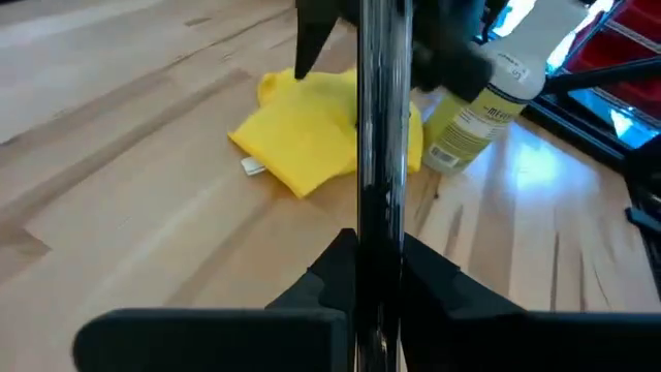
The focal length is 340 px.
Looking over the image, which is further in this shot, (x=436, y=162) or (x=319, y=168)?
(x=436, y=162)

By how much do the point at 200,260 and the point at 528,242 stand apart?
0.348 metres

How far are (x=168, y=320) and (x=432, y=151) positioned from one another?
0.367 metres

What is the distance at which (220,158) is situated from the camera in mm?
291

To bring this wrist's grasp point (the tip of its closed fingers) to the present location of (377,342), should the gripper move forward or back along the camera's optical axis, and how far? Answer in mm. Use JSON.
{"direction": "back", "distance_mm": 28}

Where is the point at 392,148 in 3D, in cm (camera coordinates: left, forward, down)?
(-1.4, 7.7, -1.0)

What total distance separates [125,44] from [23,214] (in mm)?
202

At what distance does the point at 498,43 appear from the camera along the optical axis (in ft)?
0.953

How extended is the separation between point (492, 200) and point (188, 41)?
1.301 feet

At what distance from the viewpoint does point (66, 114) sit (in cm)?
26.2

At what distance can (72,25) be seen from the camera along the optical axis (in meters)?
0.320

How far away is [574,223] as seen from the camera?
0.439m

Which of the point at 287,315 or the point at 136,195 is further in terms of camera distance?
the point at 136,195

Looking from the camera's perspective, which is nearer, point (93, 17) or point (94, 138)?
point (94, 138)

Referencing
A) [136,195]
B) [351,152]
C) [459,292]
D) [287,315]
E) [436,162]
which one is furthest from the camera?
[436,162]

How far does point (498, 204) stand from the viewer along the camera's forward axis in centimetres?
40.3

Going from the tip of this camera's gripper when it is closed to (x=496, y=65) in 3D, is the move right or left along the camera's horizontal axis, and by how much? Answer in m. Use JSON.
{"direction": "right", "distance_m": 0.132}

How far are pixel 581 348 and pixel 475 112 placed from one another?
31.6cm

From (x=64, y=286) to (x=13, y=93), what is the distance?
0.559 ft

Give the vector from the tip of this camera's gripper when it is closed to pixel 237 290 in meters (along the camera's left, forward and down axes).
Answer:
(0.076, 0.120, 0.050)

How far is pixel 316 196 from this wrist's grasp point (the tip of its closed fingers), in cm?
19.8

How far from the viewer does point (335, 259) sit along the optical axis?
0.265 ft

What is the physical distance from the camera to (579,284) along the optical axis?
1.207ft

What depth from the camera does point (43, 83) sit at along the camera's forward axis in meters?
0.271

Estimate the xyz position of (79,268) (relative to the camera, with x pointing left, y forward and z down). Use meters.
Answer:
(0.156, 0.203, 0.048)

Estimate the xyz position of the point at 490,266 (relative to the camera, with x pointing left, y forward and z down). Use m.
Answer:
(-0.157, 0.334, 0.076)

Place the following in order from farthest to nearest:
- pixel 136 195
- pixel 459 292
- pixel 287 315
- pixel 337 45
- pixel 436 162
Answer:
pixel 337 45, pixel 436 162, pixel 136 195, pixel 459 292, pixel 287 315
